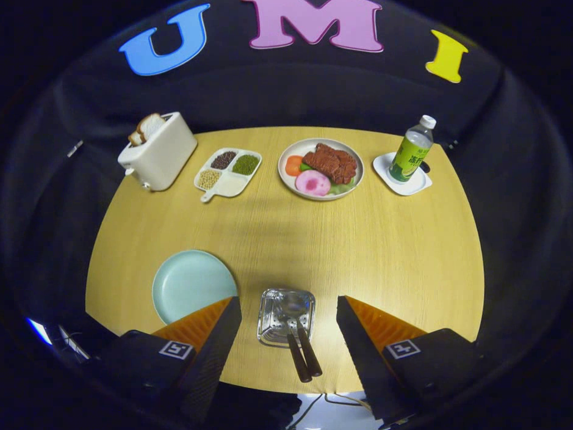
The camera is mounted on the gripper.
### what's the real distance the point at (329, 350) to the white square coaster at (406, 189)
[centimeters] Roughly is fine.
43 cm

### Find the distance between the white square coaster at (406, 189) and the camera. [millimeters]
401 mm

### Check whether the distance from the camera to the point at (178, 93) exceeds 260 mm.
Yes

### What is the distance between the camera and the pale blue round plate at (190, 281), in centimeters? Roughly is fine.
35 cm

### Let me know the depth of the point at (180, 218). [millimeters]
443 mm

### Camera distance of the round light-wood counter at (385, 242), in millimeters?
353 mm

